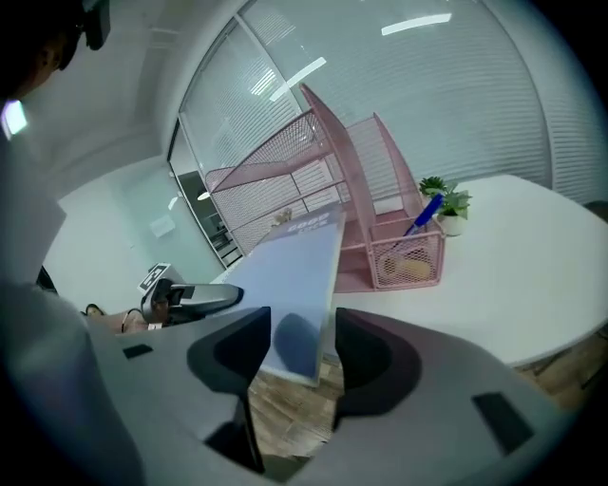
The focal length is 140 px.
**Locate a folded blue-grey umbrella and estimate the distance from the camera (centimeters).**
not found

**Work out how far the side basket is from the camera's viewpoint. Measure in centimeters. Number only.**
15.9

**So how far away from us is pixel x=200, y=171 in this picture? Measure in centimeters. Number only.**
112.1

